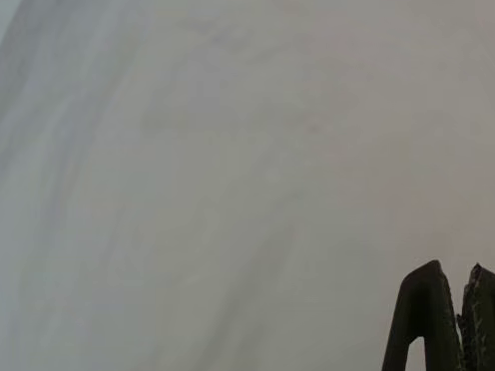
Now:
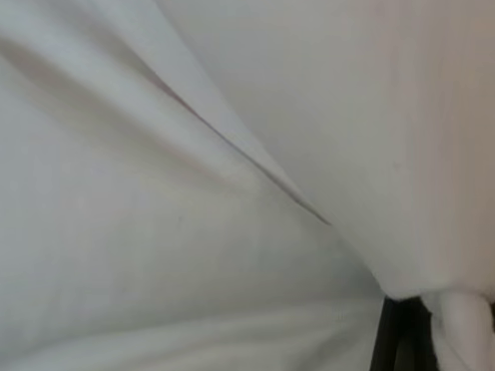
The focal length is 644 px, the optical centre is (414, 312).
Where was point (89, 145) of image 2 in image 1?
out of view
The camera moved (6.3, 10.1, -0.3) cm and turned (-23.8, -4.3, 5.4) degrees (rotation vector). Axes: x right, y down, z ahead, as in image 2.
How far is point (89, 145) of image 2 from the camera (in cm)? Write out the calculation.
In image 1: out of view, so can't triangulate
Depth by eye ≈ 16.3 cm
